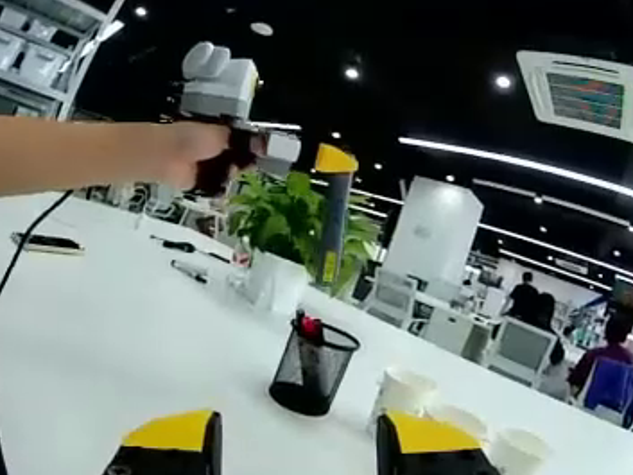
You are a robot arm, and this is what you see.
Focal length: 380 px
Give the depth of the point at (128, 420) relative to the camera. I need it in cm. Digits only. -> 27
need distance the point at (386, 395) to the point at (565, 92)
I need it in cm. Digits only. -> 268
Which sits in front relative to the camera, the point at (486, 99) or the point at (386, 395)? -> point at (386, 395)
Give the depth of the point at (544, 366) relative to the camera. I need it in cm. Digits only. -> 228
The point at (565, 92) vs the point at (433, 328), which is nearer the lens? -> point at (565, 92)
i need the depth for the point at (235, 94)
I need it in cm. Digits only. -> 33
